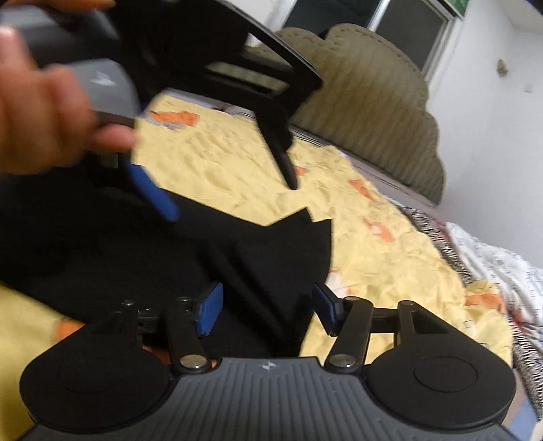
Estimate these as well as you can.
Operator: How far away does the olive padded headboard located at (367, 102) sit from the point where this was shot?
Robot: That's 129.3 centimeters.
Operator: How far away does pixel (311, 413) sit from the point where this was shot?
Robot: That's 4.1 centimeters.
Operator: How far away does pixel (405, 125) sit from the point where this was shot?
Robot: That's 141.2 centimeters.
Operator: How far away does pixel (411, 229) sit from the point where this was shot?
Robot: That's 54.9 centimeters.
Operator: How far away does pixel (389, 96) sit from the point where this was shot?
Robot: That's 129.0 centimeters.
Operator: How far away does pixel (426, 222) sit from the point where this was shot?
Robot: That's 79.9 centimeters.
